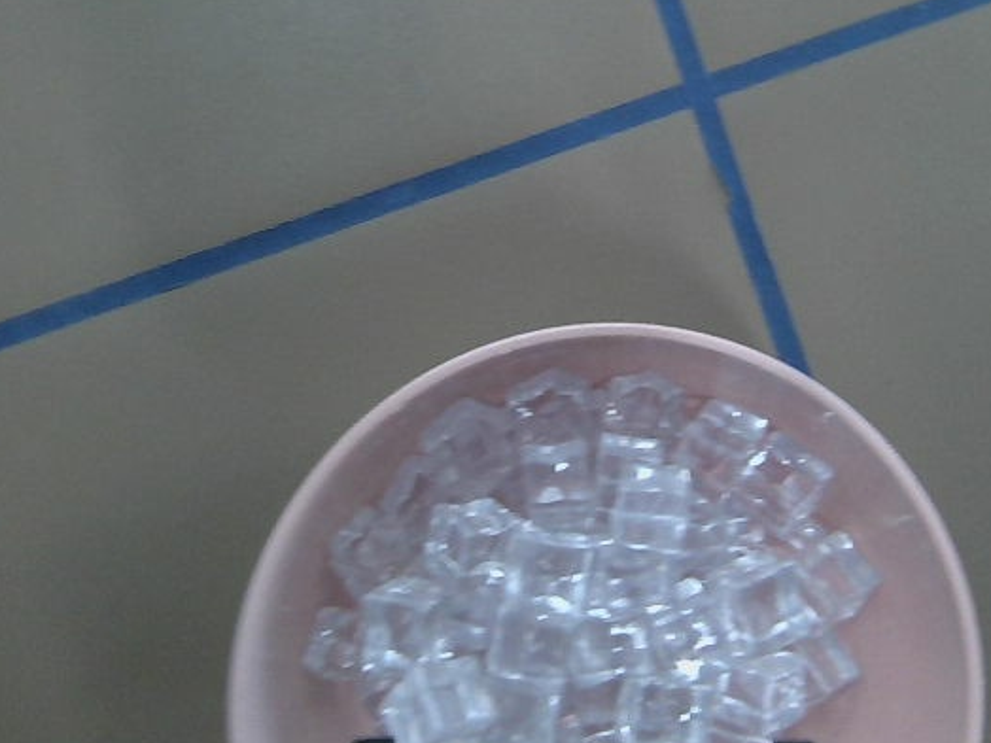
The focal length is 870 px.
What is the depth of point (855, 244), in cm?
33.7
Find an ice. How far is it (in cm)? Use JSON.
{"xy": [335, 651], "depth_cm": 27.3}
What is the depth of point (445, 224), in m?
0.33
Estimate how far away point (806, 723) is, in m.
0.29
